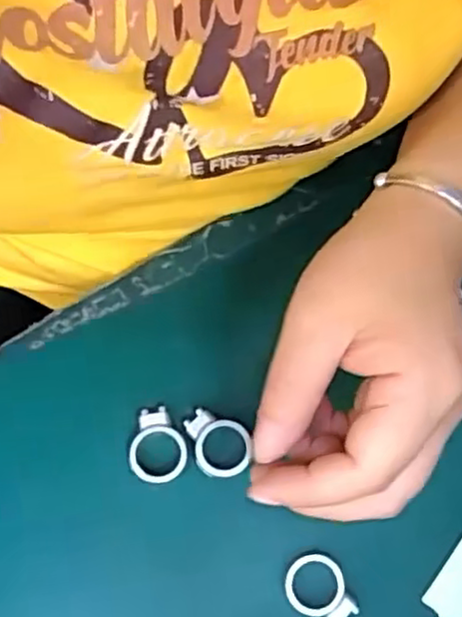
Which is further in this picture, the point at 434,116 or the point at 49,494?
the point at 49,494

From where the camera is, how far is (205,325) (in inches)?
13.44

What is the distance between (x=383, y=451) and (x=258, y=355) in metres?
0.12

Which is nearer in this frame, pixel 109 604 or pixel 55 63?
pixel 55 63

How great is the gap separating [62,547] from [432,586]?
16.8cm

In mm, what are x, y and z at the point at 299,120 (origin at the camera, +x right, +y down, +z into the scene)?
(25, -68, 260)

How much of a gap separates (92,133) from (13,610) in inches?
8.17

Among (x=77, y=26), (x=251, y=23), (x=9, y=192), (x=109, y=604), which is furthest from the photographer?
(x=109, y=604)

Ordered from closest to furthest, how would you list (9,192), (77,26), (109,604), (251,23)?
(77,26), (251,23), (9,192), (109,604)

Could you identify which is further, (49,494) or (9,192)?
(49,494)

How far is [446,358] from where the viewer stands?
0.741 ft

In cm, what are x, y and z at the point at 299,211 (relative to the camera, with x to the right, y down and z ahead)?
(3.5, -4.9, 36.0)

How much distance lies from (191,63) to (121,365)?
15.8 centimetres

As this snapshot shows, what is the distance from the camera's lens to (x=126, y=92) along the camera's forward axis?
0.24 m

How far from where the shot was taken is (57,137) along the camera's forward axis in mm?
247

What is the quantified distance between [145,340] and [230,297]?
1.83 inches

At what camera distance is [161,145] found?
0.26 metres

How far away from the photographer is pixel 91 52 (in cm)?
21.5

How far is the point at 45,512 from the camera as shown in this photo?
320 millimetres

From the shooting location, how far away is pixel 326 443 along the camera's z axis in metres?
0.26

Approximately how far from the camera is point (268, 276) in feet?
1.14

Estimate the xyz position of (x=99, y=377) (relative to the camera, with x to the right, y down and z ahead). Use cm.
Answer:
(-6.3, 3.4, 33.8)

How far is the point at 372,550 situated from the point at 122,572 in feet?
0.37
